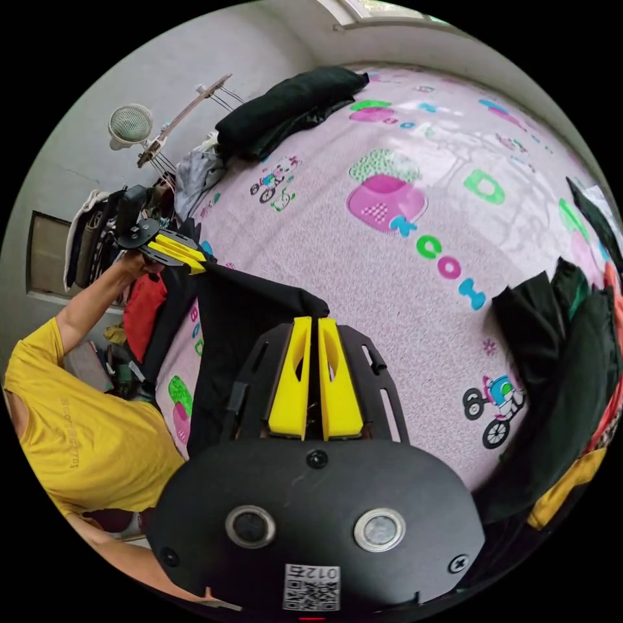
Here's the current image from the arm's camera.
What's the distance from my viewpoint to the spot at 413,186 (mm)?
262 mm

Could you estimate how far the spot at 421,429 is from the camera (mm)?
211 mm

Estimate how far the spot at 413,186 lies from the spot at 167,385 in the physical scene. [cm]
85.0 cm

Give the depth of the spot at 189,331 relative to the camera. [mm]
461 mm

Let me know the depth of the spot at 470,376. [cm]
19.4 cm

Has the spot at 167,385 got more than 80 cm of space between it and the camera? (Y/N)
N

